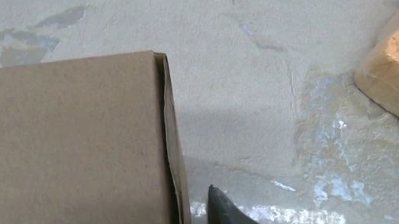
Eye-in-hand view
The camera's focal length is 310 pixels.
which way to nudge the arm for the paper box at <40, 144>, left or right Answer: left
